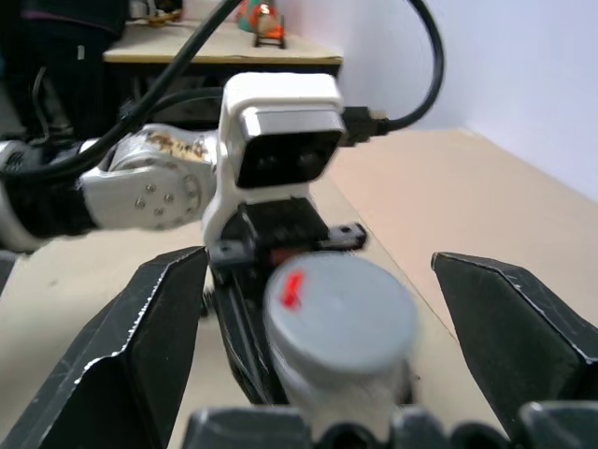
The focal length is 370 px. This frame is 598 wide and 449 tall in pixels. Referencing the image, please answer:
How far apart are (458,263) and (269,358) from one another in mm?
65

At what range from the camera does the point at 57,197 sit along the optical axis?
212 mm

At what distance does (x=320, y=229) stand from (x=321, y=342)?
75 mm

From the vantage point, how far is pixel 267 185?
0.529 ft

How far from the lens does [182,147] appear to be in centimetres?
22.4

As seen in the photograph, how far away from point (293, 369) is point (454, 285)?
0.047 m

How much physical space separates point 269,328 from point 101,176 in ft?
0.513

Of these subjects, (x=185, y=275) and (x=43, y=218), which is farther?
(x=43, y=218)

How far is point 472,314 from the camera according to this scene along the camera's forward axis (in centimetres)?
8.5

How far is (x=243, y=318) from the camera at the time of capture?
0.140m

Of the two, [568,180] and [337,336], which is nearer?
[337,336]

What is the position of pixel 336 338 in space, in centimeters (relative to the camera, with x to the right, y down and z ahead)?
(1.1, 3.0, 9.8)

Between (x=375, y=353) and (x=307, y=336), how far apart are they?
18mm

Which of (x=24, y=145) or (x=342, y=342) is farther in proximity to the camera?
(x=24, y=145)

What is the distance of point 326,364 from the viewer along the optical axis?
92mm

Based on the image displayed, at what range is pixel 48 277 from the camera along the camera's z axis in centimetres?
36.6

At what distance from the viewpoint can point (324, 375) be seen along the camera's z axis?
0.093 m

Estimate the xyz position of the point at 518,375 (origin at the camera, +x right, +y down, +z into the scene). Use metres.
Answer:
(0.043, 0.029, 0.069)

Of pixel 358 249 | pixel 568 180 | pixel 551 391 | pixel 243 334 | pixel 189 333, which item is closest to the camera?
pixel 551 391

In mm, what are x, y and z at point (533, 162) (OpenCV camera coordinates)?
(428, -111, 654)

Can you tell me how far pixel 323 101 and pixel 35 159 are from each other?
0.563 feet

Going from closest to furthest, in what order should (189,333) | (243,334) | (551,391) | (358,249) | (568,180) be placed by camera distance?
(551,391)
(189,333)
(243,334)
(358,249)
(568,180)

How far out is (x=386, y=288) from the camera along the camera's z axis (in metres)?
0.111
